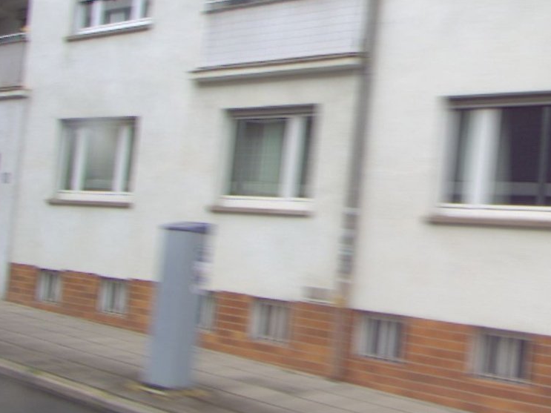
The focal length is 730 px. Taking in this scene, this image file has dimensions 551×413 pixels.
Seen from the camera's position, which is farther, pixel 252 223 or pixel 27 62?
pixel 27 62

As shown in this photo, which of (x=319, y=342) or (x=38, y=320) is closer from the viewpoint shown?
(x=319, y=342)

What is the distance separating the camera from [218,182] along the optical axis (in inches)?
441

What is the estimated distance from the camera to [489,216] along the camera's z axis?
806 cm

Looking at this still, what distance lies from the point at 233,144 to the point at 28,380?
4.45 meters

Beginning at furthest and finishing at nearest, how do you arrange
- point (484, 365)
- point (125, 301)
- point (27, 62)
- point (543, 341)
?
1. point (27, 62)
2. point (125, 301)
3. point (484, 365)
4. point (543, 341)

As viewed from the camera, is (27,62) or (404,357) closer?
(404,357)

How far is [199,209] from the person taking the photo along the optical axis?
1132cm

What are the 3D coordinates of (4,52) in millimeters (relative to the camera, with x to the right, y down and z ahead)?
(-4858, -2698, 15634)

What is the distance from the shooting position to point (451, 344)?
26.2 feet

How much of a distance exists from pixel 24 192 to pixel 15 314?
90.5 inches

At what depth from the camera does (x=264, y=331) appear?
10.6 metres

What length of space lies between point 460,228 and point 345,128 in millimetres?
2182

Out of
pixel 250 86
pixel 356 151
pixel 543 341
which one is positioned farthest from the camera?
pixel 250 86

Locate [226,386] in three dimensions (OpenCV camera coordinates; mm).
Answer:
(-526, 1931, 8362)

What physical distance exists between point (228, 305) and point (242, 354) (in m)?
0.73

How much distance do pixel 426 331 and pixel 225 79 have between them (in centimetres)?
485

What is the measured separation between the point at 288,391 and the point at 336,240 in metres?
2.04

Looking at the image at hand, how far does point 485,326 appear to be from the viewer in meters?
7.73

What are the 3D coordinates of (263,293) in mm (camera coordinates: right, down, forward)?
(-143, 1135, 10195)

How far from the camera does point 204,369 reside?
937 centimetres

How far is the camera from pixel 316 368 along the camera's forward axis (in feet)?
30.6

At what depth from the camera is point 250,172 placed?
11.3 metres
